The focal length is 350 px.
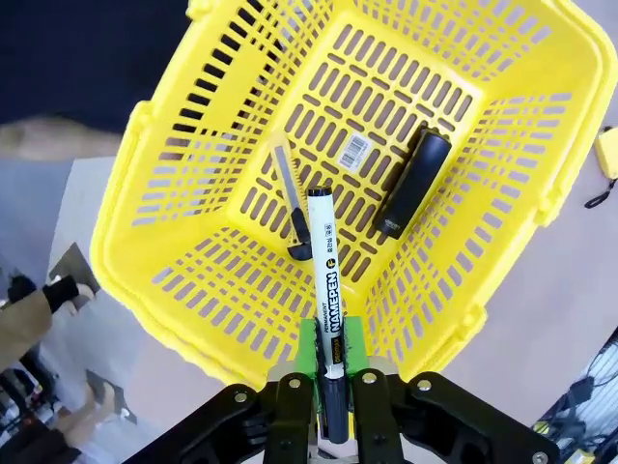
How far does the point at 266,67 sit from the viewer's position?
303mm

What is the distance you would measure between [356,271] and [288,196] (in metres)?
0.114

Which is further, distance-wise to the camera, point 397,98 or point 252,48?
point 397,98

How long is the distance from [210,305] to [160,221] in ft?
0.284

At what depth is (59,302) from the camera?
1.438 metres

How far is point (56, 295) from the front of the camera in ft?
4.650

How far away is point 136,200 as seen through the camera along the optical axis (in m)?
0.242

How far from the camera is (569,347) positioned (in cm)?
37.4

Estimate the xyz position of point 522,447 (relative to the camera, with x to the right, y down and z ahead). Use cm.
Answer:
(5.5, 5.4, 6.5)

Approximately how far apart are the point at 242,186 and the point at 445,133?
0.233 meters

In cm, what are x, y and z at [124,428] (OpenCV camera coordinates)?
(-120.2, 126.5, 182.0)

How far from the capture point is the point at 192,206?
325 millimetres

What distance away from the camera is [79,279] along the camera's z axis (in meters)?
1.591

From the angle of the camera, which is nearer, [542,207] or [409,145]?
[542,207]

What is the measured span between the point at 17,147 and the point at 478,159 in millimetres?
532

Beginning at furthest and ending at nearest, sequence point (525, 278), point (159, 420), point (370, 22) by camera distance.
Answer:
point (159, 420) > point (525, 278) > point (370, 22)

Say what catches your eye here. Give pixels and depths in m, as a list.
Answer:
- basket (184, 203): 0.309 m
- yellow-and-black box cutter (291, 207): 0.381 m
- black stapler (414, 183): 0.316 m
- marker (323, 255): 0.129 m

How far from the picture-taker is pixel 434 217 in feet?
1.054
